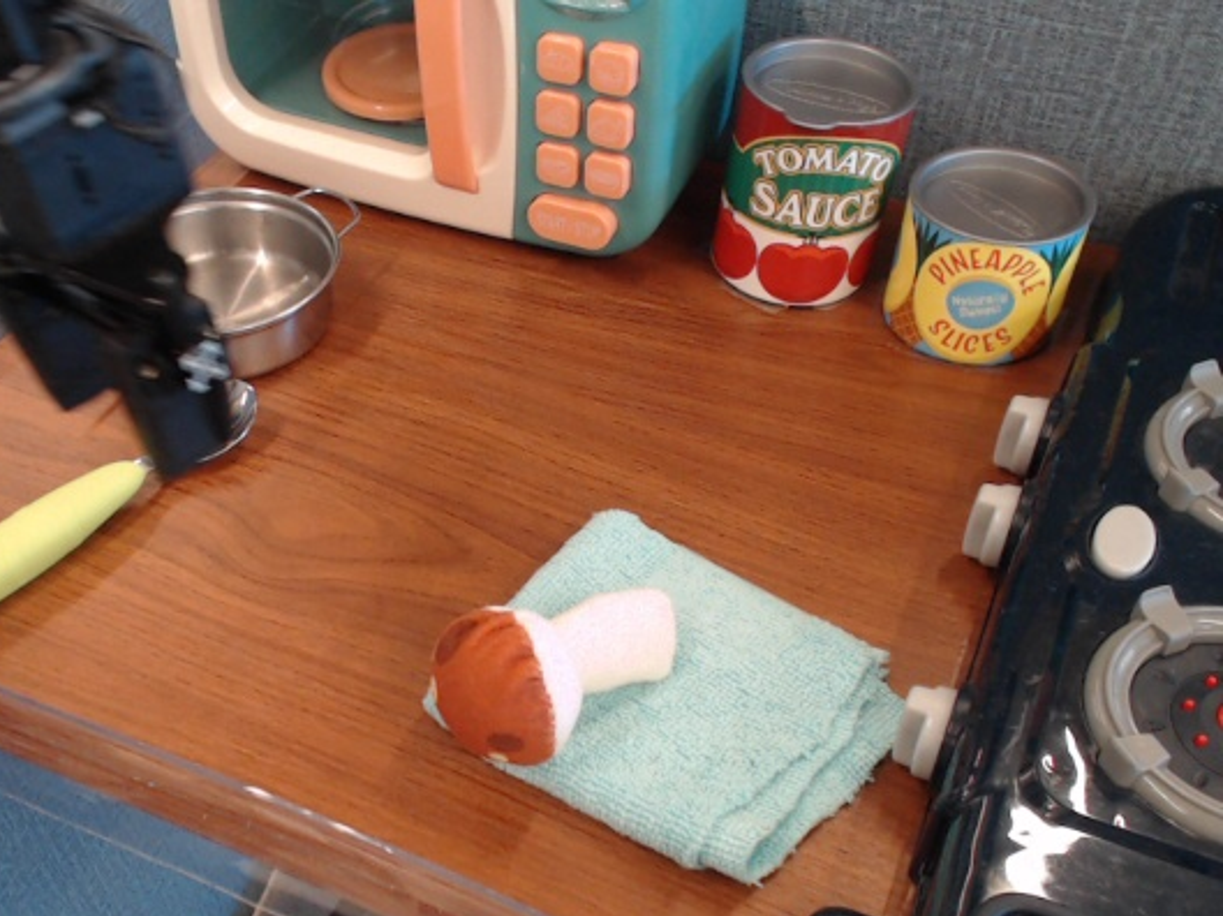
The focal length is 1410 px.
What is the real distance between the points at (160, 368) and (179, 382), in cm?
0.8
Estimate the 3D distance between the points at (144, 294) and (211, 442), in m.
0.06
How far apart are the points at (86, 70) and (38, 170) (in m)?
0.03
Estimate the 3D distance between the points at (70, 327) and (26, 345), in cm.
1.4
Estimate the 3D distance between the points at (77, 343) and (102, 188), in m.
0.08
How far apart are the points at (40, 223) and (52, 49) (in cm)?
4.2
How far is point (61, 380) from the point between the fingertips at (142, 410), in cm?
3.0
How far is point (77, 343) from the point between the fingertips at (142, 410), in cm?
3.1
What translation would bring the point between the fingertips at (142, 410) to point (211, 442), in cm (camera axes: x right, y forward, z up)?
2.5, -1.9, -1.1
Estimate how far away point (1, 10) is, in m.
0.33
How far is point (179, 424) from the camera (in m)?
0.39
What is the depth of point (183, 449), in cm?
39.6
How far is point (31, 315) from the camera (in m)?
0.41
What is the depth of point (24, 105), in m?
0.33
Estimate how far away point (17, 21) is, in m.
0.33
